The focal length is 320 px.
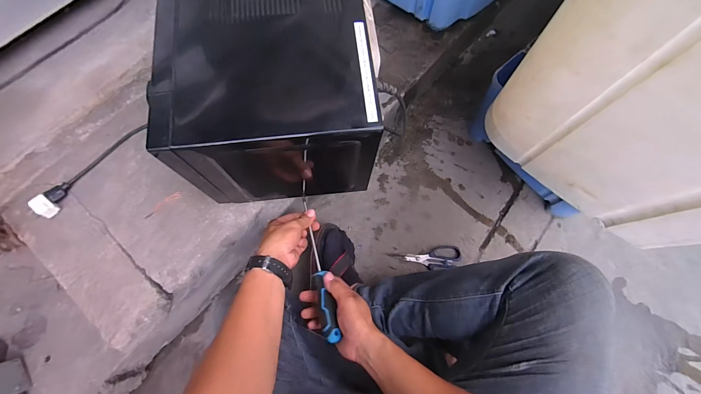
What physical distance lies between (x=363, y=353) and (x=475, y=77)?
0.847m

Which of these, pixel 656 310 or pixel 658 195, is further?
pixel 656 310

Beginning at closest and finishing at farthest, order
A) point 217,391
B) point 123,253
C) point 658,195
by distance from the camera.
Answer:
point 217,391 < point 658,195 < point 123,253

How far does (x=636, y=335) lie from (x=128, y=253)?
44.48 inches

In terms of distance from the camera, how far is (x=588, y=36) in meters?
0.363

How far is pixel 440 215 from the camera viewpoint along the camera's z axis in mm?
838

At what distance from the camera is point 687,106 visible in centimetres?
33.8

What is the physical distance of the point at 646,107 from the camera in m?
0.366

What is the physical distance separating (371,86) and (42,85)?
698mm

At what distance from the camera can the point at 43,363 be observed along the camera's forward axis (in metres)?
0.570

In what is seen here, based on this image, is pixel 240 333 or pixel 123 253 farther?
pixel 123 253

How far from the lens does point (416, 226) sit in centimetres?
83.3

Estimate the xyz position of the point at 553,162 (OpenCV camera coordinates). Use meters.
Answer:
(0.355, -0.061, 0.554)

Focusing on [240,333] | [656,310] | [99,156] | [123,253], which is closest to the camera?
[240,333]

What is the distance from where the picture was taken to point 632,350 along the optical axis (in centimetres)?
74.2

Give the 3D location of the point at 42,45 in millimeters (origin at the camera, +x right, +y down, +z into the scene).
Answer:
(-639, -314, 657)

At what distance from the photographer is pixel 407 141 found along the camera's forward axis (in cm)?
90.0

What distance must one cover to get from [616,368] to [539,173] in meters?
0.522

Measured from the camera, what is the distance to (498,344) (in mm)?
457

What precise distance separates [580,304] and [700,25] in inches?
12.65

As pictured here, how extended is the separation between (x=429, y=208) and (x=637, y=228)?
1.361ft

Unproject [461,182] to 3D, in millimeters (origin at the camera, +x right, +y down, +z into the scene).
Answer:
(305, -41, 868)

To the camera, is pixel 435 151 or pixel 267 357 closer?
pixel 267 357
